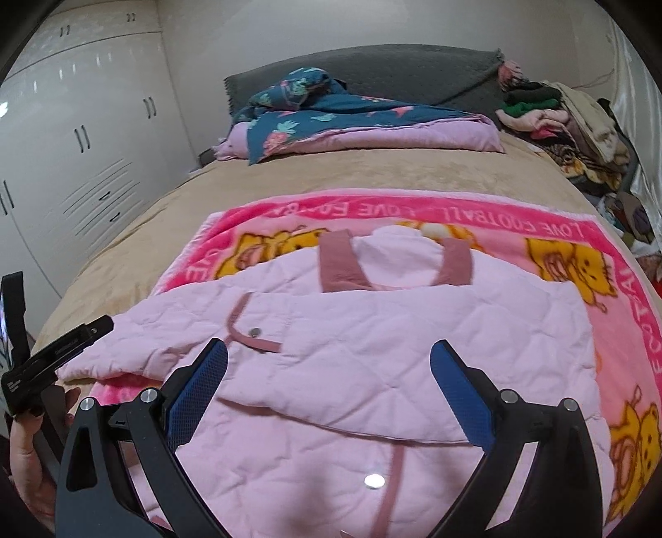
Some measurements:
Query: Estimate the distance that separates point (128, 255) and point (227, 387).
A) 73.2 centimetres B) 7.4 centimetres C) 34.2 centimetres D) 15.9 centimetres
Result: A) 73.2 centimetres
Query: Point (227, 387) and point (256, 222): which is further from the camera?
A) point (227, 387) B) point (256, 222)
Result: B) point (256, 222)
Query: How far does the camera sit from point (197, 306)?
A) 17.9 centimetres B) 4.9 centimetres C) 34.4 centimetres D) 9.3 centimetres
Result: C) 34.4 centimetres
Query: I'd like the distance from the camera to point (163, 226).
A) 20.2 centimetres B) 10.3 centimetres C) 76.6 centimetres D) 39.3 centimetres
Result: C) 76.6 centimetres
